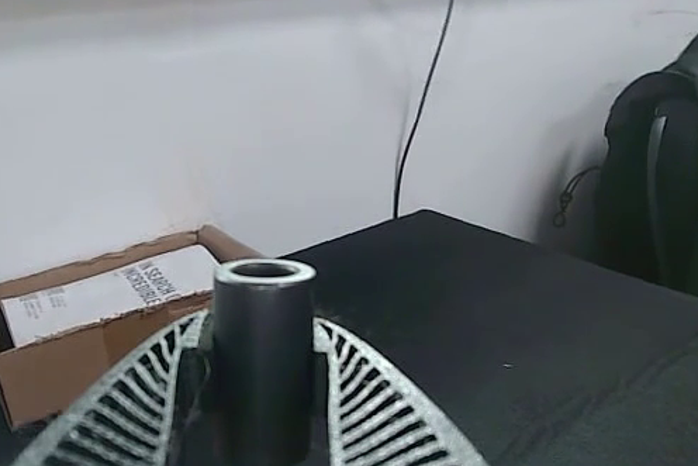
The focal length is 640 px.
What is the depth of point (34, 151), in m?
0.465
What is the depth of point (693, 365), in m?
0.378
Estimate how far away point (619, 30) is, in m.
0.786
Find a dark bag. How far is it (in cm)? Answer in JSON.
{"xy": [670, 166], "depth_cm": 65.6}
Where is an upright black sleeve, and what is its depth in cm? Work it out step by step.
Pixel: (265, 363)
Endpoints: (210, 362), (313, 364)
Size in pixels = √((313 − 210)² + (364 − 362)²) = 103 px
Actual size ≈ 2.0 cm
Depth = focal length × actual size / size in pixels = 640 × 2.0 / 103 = 12.4 cm
